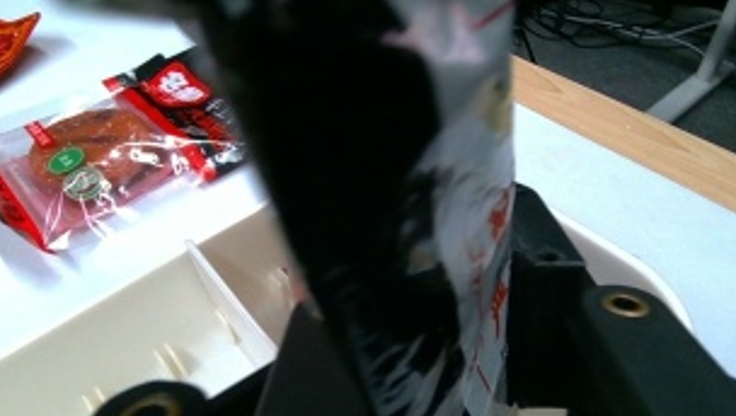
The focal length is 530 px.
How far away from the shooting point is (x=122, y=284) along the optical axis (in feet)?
0.580

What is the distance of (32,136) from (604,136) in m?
0.325

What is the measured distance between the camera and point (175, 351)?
0.657 feet

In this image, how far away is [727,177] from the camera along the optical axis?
11.32 inches

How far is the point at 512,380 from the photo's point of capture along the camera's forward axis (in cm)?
8.1

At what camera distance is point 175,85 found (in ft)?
1.106

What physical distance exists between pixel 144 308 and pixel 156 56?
8.62 inches

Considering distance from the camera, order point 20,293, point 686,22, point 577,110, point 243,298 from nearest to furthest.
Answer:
point 243,298
point 20,293
point 577,110
point 686,22

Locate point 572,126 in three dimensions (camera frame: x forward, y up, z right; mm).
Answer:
(323, 51, 129)

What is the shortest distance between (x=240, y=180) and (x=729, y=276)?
0.243 meters

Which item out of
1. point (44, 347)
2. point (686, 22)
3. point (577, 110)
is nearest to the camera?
point (44, 347)

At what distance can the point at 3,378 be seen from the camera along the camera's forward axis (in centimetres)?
16.4

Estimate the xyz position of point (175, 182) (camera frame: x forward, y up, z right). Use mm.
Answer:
(286, 14, -102)

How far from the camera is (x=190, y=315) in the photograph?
19.9 cm

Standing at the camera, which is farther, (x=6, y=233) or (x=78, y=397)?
(x=6, y=233)

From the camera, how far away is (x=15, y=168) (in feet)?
0.917

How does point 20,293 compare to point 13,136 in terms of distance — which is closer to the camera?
point 20,293

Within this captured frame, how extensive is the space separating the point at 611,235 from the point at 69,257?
0.847 feet

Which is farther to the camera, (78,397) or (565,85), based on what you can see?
(565,85)

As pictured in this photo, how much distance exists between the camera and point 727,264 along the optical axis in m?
0.233

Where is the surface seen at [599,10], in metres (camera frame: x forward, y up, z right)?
(1.788, 0.700, 0.821)

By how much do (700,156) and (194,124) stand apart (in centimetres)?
29.9

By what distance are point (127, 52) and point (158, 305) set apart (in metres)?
0.272
